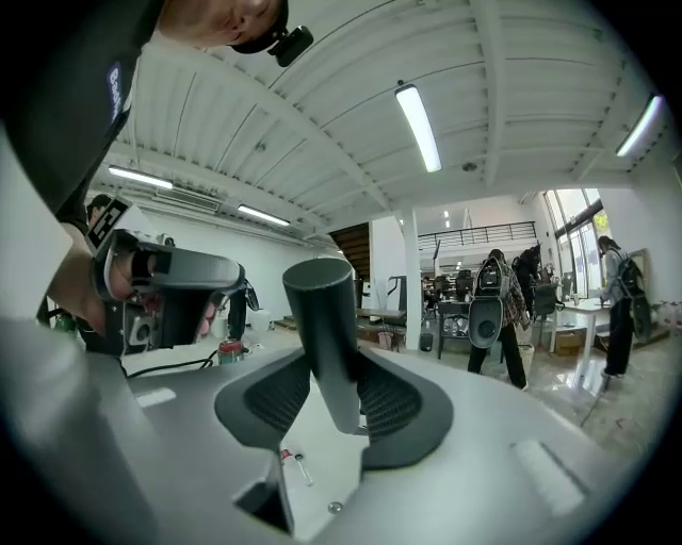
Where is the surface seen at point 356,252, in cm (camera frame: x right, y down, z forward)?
(51.7, -53.2, 501.4)

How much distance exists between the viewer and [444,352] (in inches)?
87.69

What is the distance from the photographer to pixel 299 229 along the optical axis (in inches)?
188.11

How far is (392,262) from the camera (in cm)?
426.2

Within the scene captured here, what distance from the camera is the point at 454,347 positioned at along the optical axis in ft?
7.744

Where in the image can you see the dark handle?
[326,330]

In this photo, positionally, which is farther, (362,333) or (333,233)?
(333,233)

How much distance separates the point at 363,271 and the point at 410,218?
2543 mm

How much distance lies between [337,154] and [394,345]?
10.483ft

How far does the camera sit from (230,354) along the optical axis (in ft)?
4.736

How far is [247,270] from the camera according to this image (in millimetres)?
4136

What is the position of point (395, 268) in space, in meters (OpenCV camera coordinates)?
(1.565, -0.026, 4.372)

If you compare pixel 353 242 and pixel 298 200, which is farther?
pixel 353 242

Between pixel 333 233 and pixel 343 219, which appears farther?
pixel 333 233

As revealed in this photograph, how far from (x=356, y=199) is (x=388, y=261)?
5.757 feet

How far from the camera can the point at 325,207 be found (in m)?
3.552

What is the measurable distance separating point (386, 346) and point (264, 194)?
12.050ft

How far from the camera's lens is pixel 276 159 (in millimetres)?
2005
